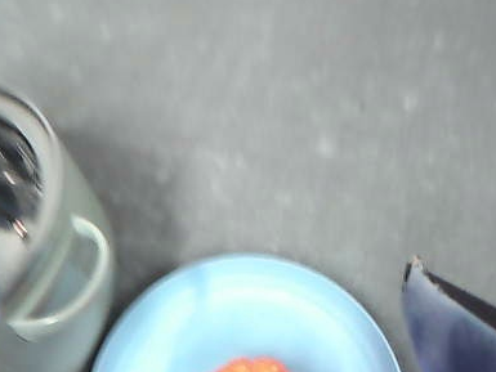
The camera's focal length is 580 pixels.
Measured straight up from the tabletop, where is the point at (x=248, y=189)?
roughly 0 millimetres

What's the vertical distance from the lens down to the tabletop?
roughly 399 millimetres

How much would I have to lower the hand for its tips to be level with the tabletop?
roughly 279 millimetres

